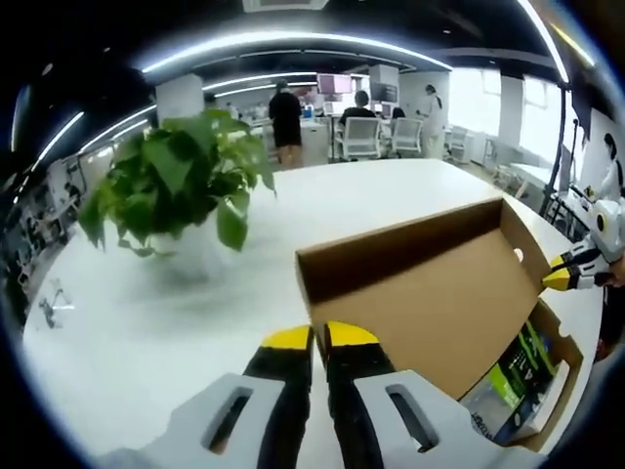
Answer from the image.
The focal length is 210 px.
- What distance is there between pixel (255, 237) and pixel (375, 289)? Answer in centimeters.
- My estimate is 36.0 centimeters.
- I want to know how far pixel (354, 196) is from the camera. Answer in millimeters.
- Close to 608 millimeters.
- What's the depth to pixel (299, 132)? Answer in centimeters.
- 244.9 centimeters from the camera.
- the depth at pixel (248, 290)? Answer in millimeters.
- Its depth is about 329 millimeters.
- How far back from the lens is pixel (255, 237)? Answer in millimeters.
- 456 millimeters from the camera.
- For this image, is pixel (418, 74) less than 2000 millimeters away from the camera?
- No.
